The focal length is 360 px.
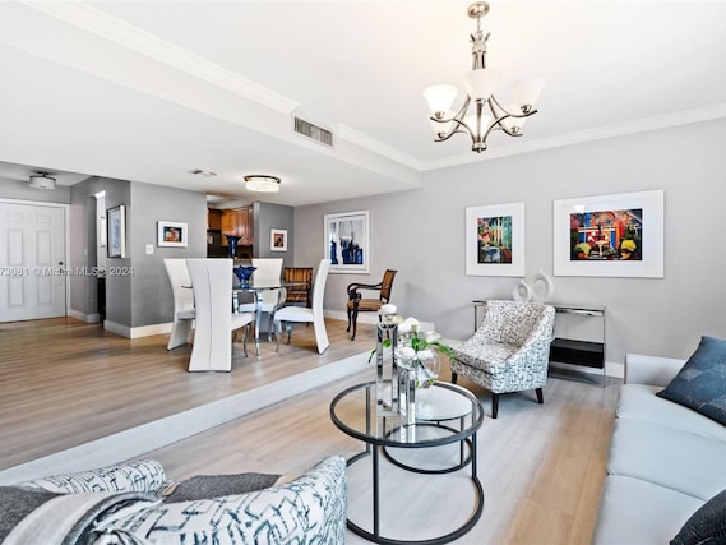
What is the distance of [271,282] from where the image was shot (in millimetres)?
5480

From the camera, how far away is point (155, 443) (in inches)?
93.4

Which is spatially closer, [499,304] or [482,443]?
[482,443]

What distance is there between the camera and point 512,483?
1.92 metres

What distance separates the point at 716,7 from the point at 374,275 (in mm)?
4485

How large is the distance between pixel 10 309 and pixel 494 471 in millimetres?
7686

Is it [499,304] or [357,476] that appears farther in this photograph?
[499,304]

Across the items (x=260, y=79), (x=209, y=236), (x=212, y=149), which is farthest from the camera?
(x=209, y=236)

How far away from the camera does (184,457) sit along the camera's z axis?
7.38 ft

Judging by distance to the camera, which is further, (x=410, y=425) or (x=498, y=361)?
(x=498, y=361)

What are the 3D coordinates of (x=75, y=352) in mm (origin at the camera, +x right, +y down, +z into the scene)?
(-3164, 892, 4125)

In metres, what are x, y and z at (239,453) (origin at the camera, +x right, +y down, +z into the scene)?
(-0.76, 1.13, 2.26)

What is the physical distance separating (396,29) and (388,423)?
2245 millimetres

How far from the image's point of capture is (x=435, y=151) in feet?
14.5

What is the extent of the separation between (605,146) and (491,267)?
1.74 m

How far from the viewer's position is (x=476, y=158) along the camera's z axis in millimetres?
4465

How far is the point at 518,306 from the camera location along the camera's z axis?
3397 millimetres

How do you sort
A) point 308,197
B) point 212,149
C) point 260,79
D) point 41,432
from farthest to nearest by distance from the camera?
point 308,197 → point 212,149 → point 260,79 → point 41,432

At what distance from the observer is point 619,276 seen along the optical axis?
355 cm

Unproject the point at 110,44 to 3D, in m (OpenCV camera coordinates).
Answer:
(-1.48, -1.34, 2.18)

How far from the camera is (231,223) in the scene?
7.27 metres

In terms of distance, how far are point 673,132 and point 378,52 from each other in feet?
9.77

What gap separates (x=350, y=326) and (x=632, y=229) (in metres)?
3.62
